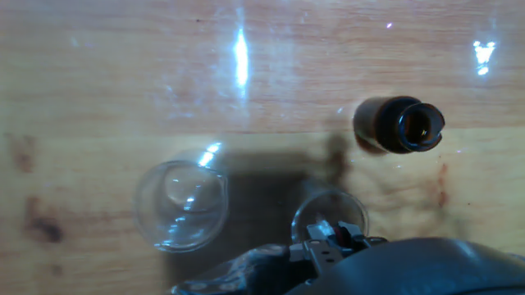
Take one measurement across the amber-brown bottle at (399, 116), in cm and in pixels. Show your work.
Real size: about 5.2 cm
Opposite edges: (399, 97), (399, 152)
Size in pixels = 152 - 97 = 55 px
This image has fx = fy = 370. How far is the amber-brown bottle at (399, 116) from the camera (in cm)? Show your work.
Distance from the camera = focal length * real size / size in pixels = 370 * 5.2 / 55 = 35.0 cm
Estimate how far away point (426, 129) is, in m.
0.331
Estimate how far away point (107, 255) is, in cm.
41.2
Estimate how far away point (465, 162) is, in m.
0.438
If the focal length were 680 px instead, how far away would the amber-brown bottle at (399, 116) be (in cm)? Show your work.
Distance from the camera = focal length * real size / size in pixels = 680 * 5.2 / 55 = 64.3 cm
